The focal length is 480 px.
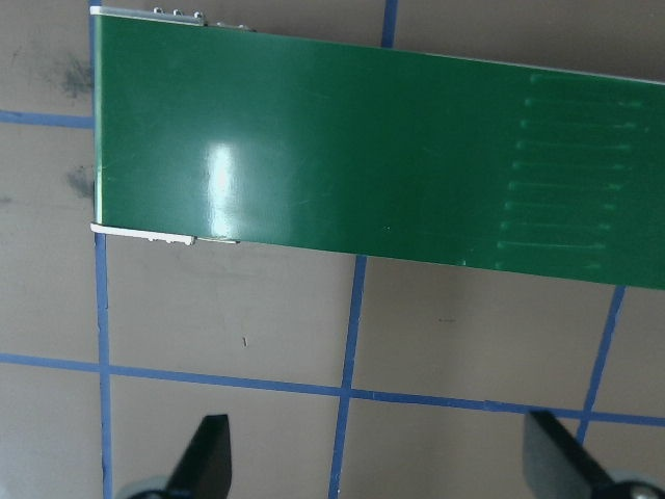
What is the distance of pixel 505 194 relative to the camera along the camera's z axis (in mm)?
359

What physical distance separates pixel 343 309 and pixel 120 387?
0.787ft

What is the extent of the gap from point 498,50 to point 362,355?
297 mm

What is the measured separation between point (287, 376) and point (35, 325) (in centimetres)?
25.0

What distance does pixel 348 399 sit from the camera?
0.48 metres

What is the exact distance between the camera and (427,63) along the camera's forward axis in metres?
0.34

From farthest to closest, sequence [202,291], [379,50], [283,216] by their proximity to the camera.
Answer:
[202,291] → [283,216] → [379,50]

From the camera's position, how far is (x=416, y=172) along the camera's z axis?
35.5cm

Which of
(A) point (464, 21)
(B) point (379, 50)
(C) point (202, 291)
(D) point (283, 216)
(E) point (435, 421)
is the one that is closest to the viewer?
(B) point (379, 50)

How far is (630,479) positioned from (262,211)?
46.8 cm

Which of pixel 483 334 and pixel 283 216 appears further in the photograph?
pixel 483 334

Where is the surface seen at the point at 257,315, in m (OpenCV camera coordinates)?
(-0.078, 0.066, 0.459)

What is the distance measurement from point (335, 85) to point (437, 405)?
323 mm

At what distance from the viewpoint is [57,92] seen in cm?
41.2

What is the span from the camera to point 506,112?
1.128 ft

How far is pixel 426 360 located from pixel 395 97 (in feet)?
0.83

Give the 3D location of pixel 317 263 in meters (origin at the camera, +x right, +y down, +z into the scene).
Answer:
(-0.019, 0.016, 0.445)

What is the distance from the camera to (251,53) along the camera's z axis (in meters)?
0.34

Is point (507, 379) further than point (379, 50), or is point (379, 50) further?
point (507, 379)

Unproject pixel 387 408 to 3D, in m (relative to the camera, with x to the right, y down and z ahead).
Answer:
(0.049, 0.162, 0.481)

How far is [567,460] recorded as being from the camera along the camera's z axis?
117 mm

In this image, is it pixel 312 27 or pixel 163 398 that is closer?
pixel 312 27

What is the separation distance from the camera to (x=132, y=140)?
0.35m
